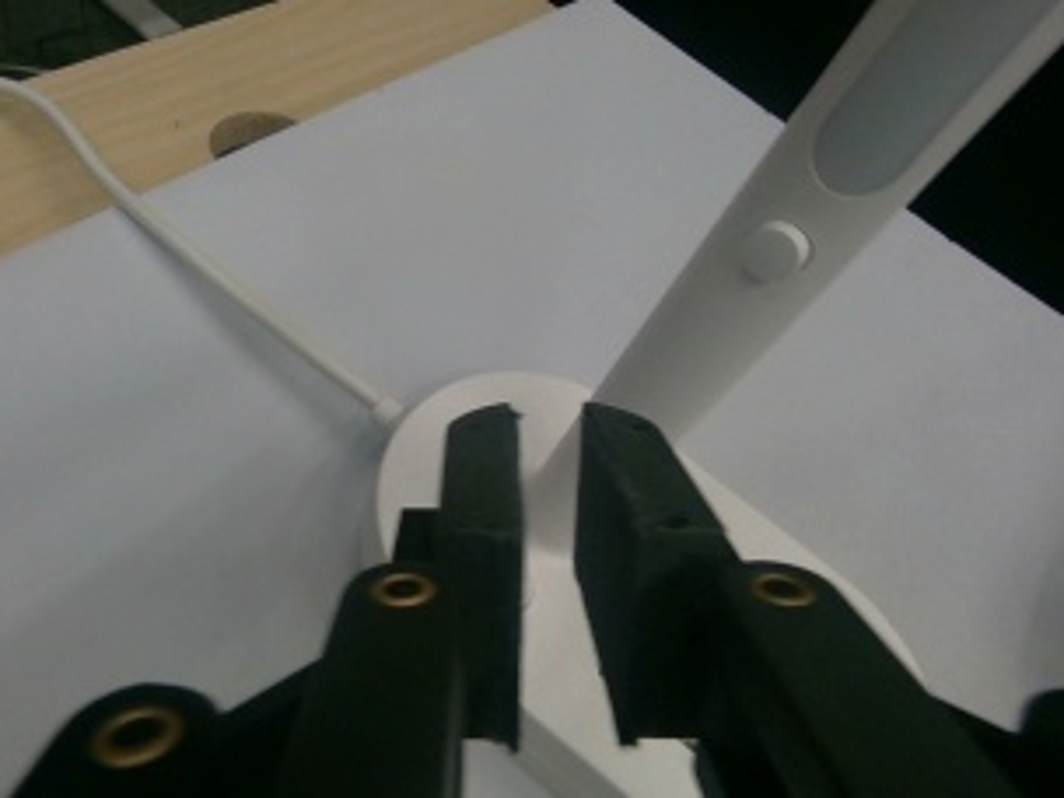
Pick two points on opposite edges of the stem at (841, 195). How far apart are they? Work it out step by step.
Actual size: about 2.0 cm
Edges: (782, 138), (878, 230)
Size in pixels = sqrt((878 - 782)^2 + (230 - 138)^2) = 133 px
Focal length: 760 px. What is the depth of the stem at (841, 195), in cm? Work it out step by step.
Depth = focal length * actual size / size in pixels = 760 * 2.0 / 133 = 11.4 cm
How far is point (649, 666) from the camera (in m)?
0.080
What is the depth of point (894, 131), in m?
0.103
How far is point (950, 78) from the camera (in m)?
0.096
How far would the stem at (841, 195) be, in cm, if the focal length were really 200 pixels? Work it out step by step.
Depth = focal length * actual size / size in pixels = 200 * 2.0 / 133 = 3.0 cm
